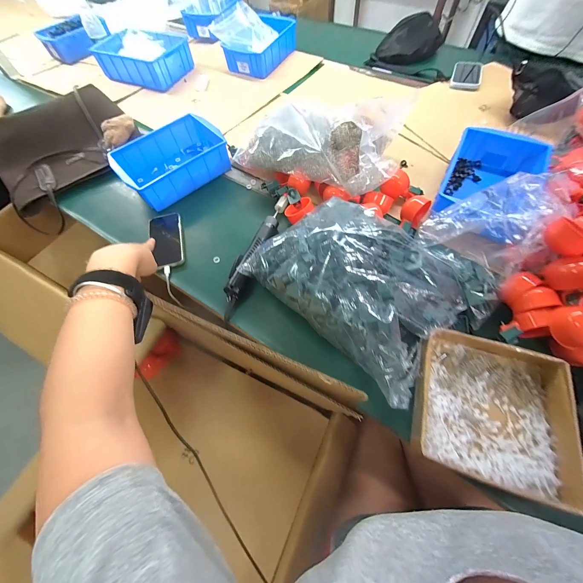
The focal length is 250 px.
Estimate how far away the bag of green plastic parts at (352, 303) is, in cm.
44.7
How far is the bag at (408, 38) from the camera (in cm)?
87.6
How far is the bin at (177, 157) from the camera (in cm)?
63.4
